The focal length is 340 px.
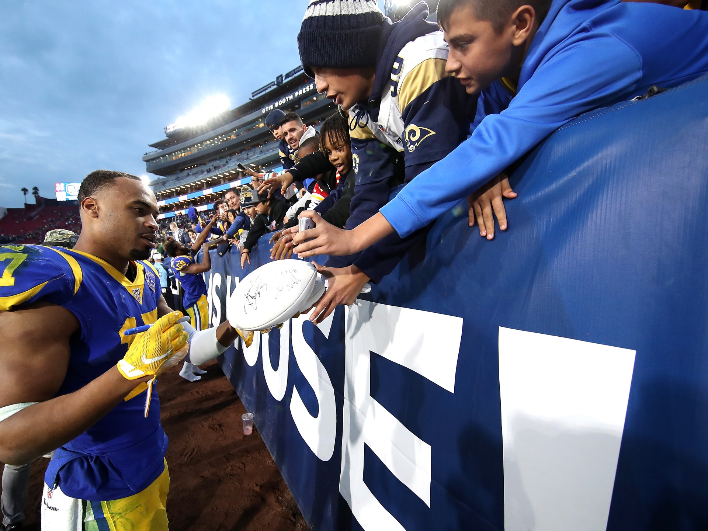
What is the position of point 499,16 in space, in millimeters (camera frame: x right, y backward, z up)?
(432, -991, 736)

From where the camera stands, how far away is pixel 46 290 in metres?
1.36

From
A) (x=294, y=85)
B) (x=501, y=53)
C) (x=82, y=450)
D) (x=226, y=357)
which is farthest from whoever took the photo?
(x=294, y=85)

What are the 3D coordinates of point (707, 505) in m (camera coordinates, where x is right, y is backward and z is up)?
(0.64, -0.59, -0.43)

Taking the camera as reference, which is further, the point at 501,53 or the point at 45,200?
the point at 45,200

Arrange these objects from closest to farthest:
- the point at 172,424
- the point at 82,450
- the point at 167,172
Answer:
the point at 82,450 → the point at 172,424 → the point at 167,172

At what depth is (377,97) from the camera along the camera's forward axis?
1.38m

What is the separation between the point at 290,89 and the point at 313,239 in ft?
160

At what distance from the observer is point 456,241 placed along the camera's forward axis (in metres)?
1.14

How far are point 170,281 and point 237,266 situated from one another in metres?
5.68

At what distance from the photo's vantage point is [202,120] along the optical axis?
172 ft

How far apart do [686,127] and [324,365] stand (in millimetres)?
1955

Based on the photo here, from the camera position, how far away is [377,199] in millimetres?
1584

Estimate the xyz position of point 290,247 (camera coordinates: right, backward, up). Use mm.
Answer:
(-323, -1786, 92)

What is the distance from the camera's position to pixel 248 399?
410cm

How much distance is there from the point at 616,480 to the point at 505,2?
4.14 feet

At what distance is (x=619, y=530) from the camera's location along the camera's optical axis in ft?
2.37

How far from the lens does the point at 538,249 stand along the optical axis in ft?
2.86

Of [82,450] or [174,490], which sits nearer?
[82,450]

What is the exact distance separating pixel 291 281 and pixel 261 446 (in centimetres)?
303

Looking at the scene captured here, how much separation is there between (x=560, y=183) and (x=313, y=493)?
2325 mm

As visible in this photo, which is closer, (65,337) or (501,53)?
(501,53)

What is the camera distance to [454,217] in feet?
3.76
